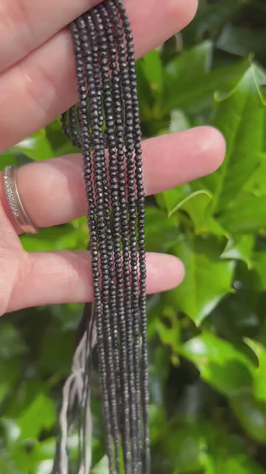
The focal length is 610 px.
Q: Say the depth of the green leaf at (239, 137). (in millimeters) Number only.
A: 205
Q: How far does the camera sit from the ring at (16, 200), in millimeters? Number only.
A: 196
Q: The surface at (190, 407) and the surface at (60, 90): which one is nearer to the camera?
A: surface at (60, 90)
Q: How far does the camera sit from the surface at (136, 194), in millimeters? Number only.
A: 185
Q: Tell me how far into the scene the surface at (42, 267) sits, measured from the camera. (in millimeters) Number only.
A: 205
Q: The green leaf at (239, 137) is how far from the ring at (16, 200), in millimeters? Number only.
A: 77
